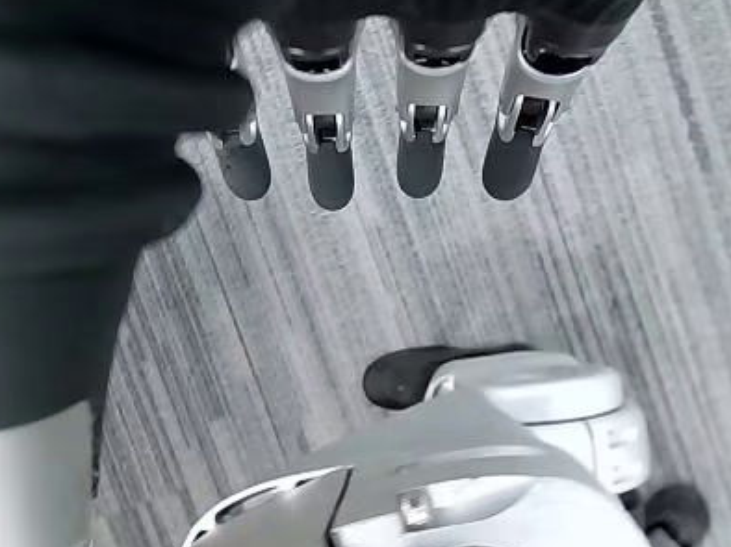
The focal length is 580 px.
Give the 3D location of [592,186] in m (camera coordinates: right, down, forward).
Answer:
(0.203, -0.077, 0.564)

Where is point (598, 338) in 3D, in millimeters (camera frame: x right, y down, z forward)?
(211, 61, 554)

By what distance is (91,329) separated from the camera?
2.35 inches

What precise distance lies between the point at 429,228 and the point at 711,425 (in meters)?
0.306

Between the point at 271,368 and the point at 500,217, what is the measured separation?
26.5cm

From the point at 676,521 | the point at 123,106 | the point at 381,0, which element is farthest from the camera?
the point at 676,521

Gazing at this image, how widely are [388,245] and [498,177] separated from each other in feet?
1.257

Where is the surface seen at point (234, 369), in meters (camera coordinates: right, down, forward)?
(-0.136, 0.100, 0.593)

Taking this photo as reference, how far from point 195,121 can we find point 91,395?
0.033m

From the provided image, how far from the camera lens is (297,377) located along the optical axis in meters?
0.584

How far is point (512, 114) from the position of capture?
0.156 m

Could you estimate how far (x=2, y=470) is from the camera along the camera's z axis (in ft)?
0.190

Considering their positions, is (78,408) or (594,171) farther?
(594,171)

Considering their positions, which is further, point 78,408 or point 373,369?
point 373,369

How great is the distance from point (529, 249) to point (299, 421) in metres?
0.279

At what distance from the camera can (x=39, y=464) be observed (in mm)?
61

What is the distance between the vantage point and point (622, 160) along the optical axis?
0.561 meters

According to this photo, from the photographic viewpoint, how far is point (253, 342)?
1.933 feet

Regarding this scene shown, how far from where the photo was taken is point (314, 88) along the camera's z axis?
0.146 m

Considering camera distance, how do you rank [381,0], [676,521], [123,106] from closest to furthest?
[123,106] → [381,0] → [676,521]

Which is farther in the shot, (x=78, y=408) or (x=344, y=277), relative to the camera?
(x=344, y=277)

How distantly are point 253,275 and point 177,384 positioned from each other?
14.6 centimetres

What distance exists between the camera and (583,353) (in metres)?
0.556
